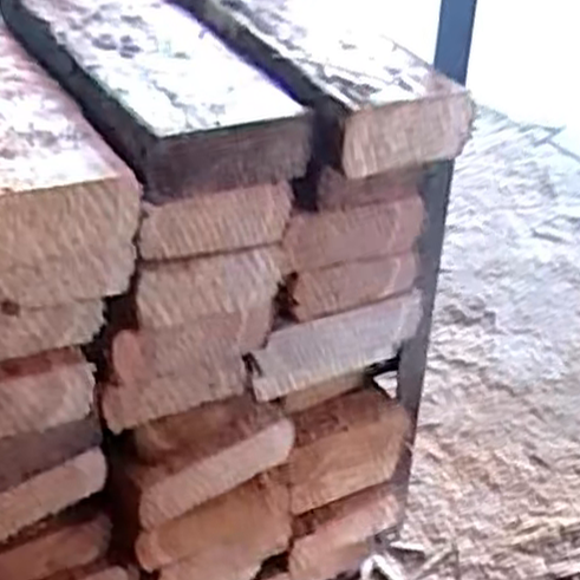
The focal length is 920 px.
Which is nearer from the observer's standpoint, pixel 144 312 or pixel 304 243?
pixel 144 312

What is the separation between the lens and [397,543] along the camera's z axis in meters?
1.725

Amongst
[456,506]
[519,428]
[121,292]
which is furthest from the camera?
[519,428]

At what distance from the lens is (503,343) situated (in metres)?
2.305

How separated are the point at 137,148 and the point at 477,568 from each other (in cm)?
116.1

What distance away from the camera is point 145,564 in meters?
1.164

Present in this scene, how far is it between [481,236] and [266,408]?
171.2cm

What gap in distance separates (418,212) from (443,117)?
12.2cm

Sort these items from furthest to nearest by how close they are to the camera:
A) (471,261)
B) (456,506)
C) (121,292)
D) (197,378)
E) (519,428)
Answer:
1. (471,261)
2. (519,428)
3. (456,506)
4. (197,378)
5. (121,292)

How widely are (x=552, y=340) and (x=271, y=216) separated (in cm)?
150.8

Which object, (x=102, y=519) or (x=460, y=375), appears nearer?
(x=102, y=519)

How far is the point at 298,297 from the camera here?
1083mm

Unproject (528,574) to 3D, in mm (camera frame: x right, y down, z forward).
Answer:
(453, 539, 1702)

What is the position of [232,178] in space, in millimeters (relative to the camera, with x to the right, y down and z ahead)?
(-57, -108, 928)

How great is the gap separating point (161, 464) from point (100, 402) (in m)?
0.142

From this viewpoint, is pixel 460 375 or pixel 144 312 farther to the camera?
pixel 460 375

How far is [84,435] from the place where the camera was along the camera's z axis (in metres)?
1.035

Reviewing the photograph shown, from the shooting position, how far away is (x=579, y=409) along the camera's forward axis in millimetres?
2100

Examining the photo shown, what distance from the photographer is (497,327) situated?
7.720 feet

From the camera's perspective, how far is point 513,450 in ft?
6.490

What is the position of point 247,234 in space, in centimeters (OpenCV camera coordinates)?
(-4.4, -5.7, 98.2)

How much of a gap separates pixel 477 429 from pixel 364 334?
0.935 m

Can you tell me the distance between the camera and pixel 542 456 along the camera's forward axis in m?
1.968
